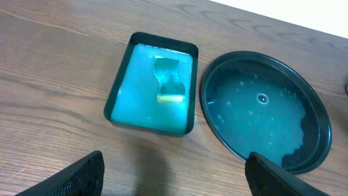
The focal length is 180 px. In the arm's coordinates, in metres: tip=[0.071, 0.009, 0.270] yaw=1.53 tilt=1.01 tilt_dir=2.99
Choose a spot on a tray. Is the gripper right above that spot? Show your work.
Tray: at (205, 81)
Going straight down, the gripper lands at: (146, 191)
Offset right in the image ≈ 0.133 m
Offset up in the image ≈ 0.267 m
Image right, in the arm's axes = (cos(yaw), sin(yaw)) = (cos(1.53), sin(1.53)) = (0.041, 0.999)
Image up, in the arm's axes = (-sin(yaw), cos(yaw)) = (-0.999, 0.041)
Move = offset right × image right + offset up × image up = 0.133 × (0.041, 0.999) + 0.267 × (-0.999, 0.041) = (-0.261, 0.144) m
Target = tip + move = (0.071, 0.009) + (-0.261, 0.144) = (-0.190, 0.153) m
Length of the move = √((-0.261)² + 0.144²) = 0.298 m
Lined up (within 0.02 m)? 0.298 ≥ 0.02, so no
